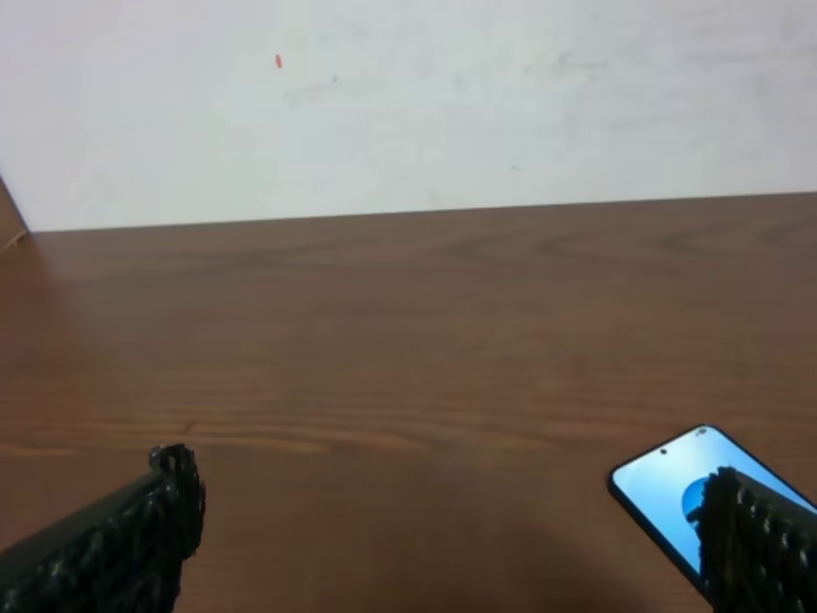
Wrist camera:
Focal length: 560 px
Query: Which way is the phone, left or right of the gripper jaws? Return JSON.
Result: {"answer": "right"}
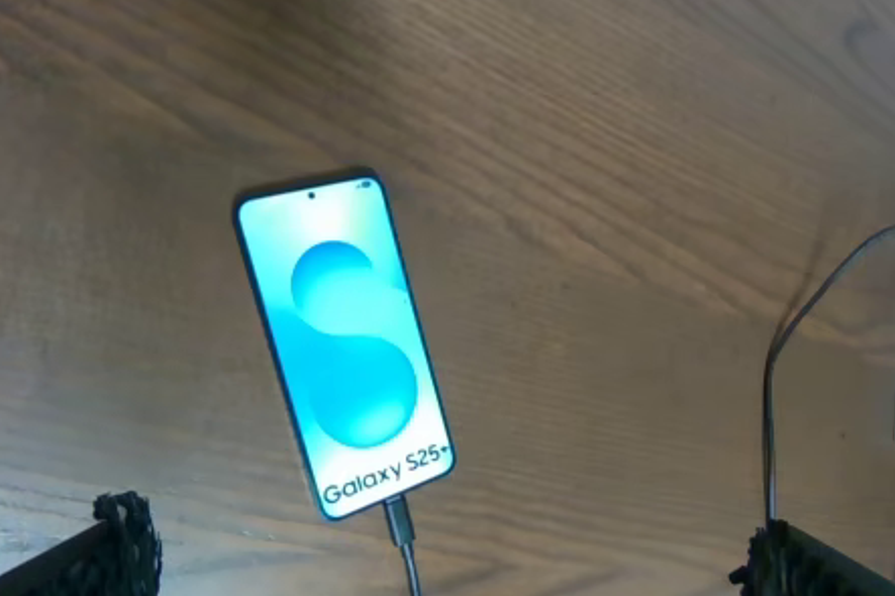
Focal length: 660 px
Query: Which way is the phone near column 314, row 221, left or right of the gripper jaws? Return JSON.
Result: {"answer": "left"}
